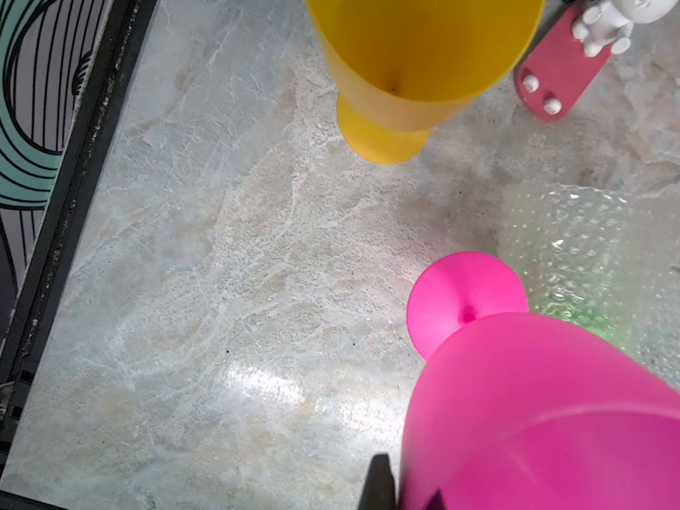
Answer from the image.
how far point (191, 383) from point (219, 142)
(Unit: inches) Number only.
7.0

Where along the depth axis is point (346, 288), counting from the camera (inches)? Number only.
11.8

What's the depth to point (219, 142) (inches)? Number only.
11.5

Find the depth of point (294, 260). (Unit: inches) Number only.
11.8

Measure the straight-line distance from point (481, 313) to point (294, 260). (Unit: inches) Number only.
5.9

What's the straight distance from point (346, 288) over to point (106, 38) (inches)? Number only.
10.7

